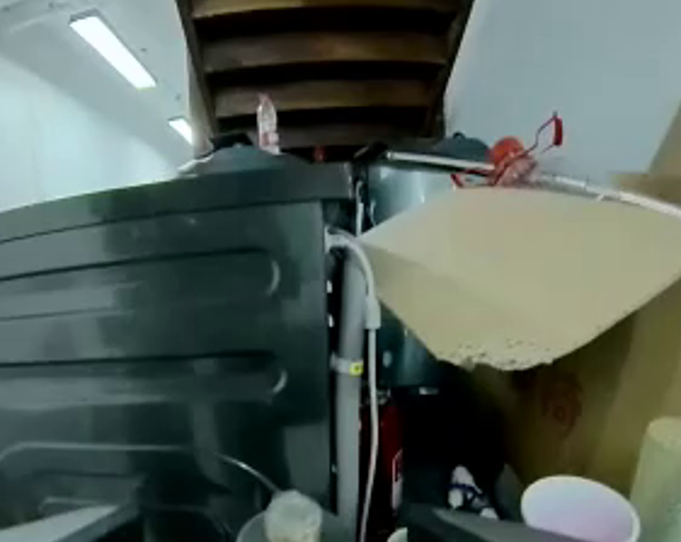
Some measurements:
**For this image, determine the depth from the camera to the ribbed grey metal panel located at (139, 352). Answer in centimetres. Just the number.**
30.5

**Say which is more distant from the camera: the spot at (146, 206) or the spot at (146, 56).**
spot at (146, 56)

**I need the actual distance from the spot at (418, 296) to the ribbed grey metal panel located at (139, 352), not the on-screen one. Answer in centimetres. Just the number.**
26.4

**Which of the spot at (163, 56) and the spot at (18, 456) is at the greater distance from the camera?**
spot at (163, 56)

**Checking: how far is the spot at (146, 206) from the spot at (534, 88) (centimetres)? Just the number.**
160.7

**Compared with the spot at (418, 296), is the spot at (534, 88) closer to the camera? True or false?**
false

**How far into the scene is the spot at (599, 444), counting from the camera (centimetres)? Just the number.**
36.1

